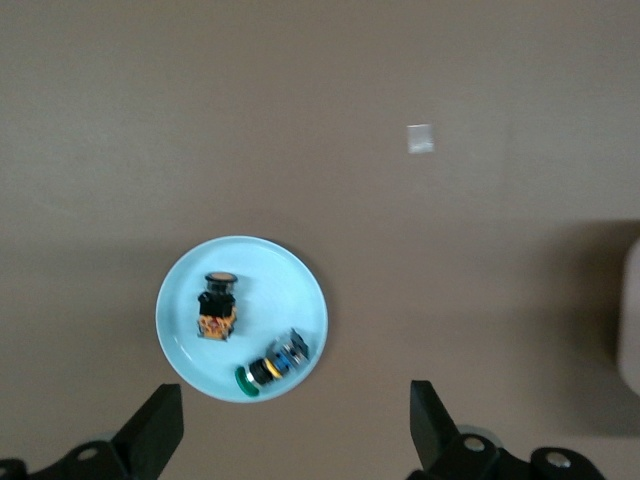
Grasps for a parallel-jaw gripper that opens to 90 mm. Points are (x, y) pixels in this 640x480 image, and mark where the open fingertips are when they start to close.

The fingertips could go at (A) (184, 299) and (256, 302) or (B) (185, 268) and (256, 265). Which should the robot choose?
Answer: A

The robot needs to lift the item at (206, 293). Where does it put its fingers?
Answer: [[193, 302], [247, 306]]

